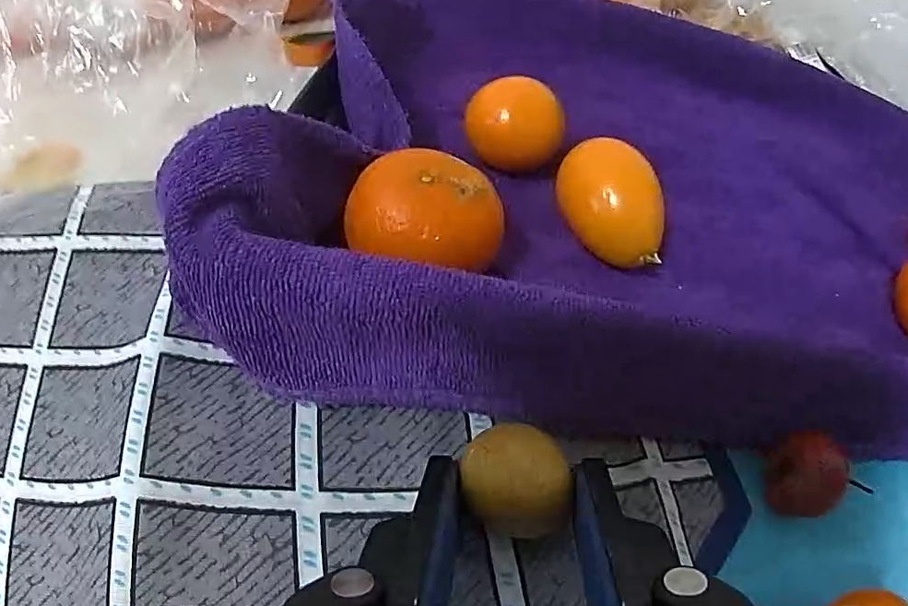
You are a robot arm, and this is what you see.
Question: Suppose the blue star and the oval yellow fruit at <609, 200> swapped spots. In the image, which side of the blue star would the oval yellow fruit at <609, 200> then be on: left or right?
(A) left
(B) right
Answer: (B)

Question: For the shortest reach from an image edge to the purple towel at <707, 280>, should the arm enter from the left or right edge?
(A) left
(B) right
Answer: (B)

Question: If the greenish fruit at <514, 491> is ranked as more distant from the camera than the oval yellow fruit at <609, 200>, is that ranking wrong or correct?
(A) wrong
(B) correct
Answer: (A)

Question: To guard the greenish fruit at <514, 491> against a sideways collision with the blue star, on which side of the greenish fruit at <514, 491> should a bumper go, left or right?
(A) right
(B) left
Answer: (A)

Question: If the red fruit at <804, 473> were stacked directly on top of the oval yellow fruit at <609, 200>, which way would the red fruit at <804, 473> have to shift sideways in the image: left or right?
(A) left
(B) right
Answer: (A)

